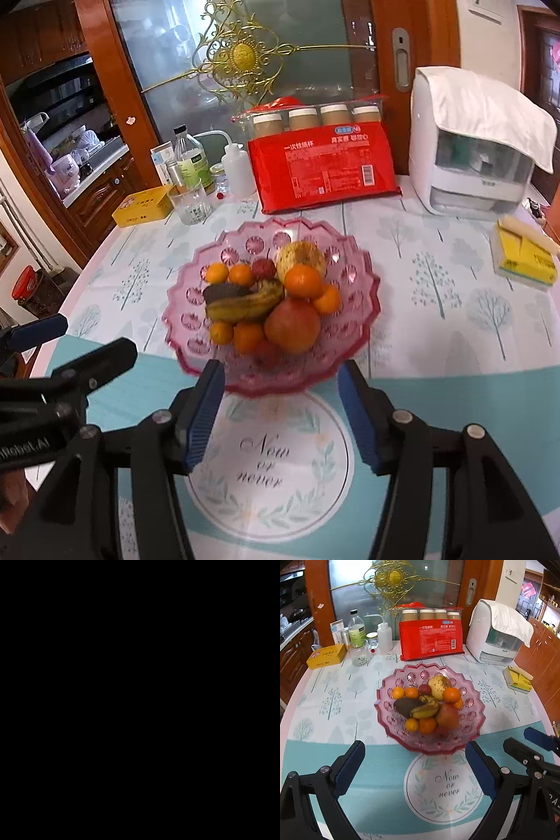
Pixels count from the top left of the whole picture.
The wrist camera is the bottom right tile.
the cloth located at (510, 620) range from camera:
37.2 centimeters
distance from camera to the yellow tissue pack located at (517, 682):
45.2 centimeters
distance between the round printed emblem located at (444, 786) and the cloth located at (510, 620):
62.4 centimeters
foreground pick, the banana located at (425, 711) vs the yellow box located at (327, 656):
the banana
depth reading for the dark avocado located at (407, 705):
31.5 centimeters
